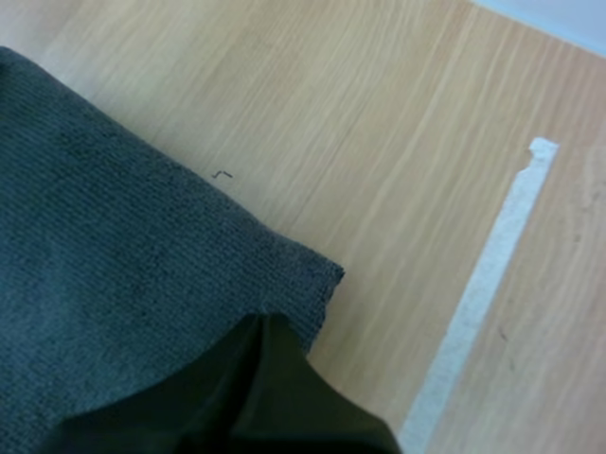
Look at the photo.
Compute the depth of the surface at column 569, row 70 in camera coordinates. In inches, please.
I'd estimate 7.2 in.
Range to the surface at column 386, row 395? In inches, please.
Its depth is about 6.0 in.
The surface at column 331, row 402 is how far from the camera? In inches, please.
Close to 2.5 in.
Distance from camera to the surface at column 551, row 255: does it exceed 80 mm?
yes
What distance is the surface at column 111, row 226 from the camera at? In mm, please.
Maybe 123 mm.
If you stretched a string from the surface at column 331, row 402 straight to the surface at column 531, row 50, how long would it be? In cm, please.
It comes to 20.4 cm.
